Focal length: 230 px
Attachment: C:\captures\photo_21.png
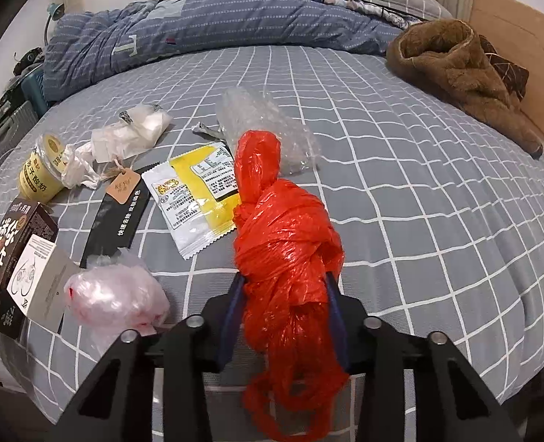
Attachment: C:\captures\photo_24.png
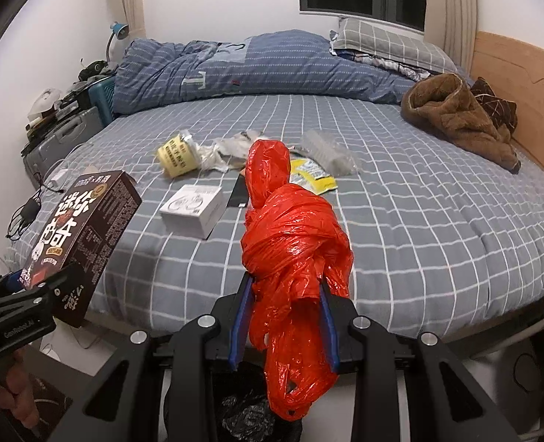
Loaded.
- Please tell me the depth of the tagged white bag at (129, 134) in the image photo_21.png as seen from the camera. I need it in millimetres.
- ~214 mm
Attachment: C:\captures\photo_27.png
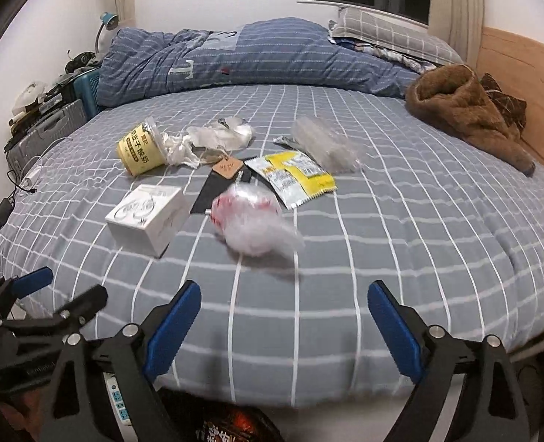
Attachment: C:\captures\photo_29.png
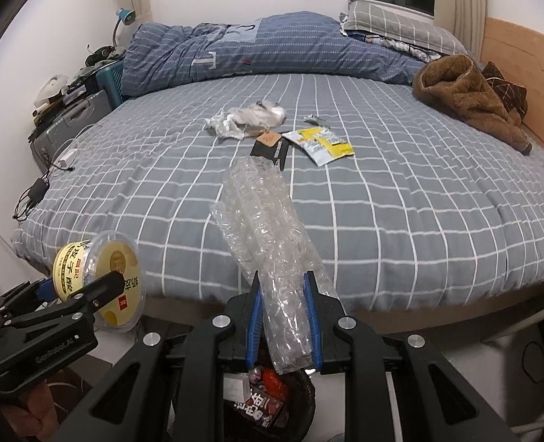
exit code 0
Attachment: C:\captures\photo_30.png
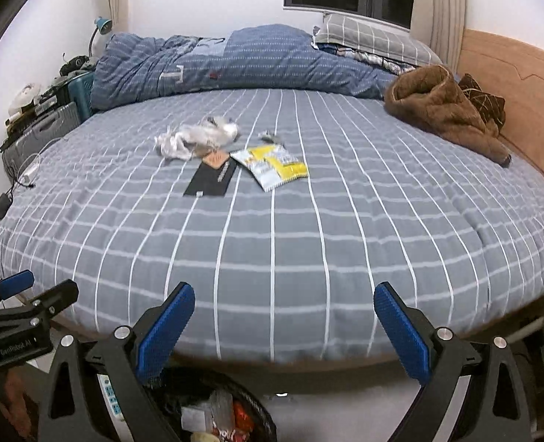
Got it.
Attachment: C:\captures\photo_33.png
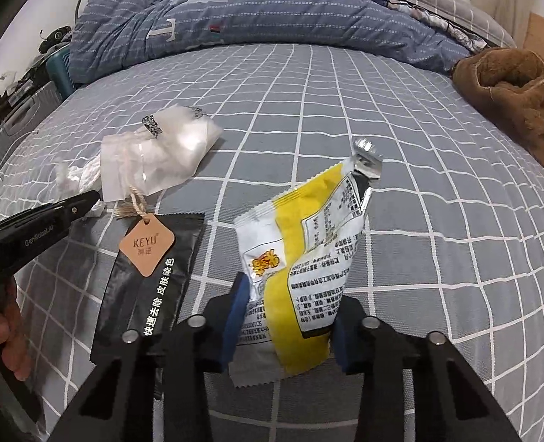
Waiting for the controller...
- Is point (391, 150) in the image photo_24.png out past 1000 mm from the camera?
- nope
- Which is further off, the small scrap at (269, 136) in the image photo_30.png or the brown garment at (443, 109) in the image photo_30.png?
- the brown garment
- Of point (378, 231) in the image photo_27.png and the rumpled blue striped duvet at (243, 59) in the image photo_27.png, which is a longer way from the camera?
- the rumpled blue striped duvet at (243, 59) in the image photo_27.png
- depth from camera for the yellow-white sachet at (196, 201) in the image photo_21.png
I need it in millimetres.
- ~169 mm
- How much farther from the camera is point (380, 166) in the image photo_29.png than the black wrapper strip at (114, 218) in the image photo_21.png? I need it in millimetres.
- 138 mm
